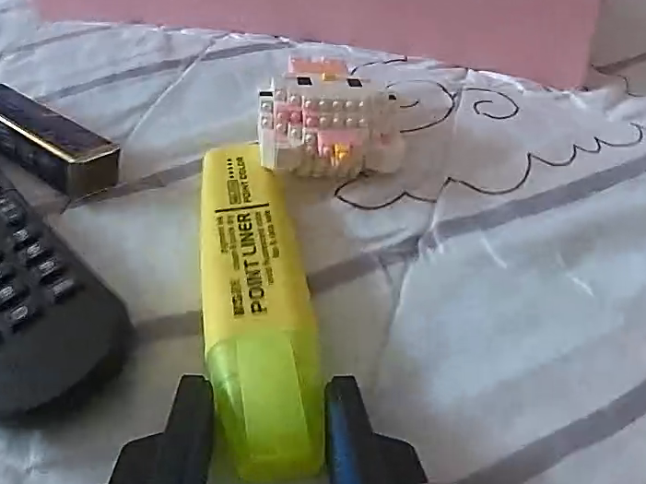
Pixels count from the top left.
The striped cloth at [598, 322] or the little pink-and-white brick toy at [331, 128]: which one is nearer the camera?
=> The striped cloth
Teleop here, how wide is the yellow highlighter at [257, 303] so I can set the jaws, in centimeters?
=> 2.4 cm
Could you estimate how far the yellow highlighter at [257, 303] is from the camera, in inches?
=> 4.8 in
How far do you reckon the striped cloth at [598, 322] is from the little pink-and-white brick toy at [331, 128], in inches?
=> 3.6 in
